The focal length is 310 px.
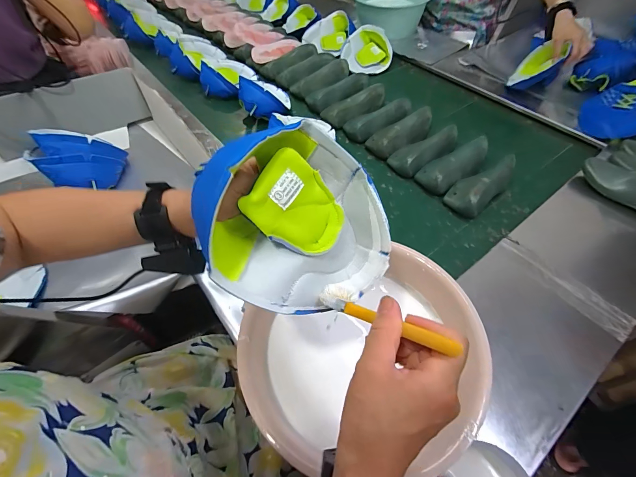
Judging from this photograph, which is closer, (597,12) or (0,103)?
(0,103)

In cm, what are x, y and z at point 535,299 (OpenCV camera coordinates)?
(38.9, 11.0, 55.7)

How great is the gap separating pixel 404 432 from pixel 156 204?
308mm

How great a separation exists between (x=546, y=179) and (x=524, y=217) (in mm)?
152

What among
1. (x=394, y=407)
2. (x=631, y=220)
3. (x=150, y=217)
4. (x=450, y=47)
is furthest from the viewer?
(x=450, y=47)

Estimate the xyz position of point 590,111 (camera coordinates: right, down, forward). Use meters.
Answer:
(0.799, -0.373, 0.915)

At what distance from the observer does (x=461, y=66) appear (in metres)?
1.16

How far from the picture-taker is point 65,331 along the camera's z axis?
49.5 cm

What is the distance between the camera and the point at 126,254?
24.55 inches

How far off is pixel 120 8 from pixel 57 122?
2.947 feet

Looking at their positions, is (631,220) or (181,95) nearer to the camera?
(631,220)

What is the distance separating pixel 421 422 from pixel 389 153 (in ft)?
2.42

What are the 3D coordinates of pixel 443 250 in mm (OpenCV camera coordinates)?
(266, 27, 660)

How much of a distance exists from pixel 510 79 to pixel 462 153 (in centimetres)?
54.4

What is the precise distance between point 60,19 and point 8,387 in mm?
994

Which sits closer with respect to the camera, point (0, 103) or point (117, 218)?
point (117, 218)

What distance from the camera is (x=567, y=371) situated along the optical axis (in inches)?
19.06

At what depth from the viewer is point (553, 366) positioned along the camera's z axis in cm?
49.1

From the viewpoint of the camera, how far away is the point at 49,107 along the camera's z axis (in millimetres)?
787

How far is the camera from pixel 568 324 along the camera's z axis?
0.53 metres

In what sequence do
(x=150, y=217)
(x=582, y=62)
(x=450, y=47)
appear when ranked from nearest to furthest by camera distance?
(x=150, y=217) → (x=582, y=62) → (x=450, y=47)

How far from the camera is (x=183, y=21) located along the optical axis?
1.45 metres

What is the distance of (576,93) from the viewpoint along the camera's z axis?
101.0 centimetres
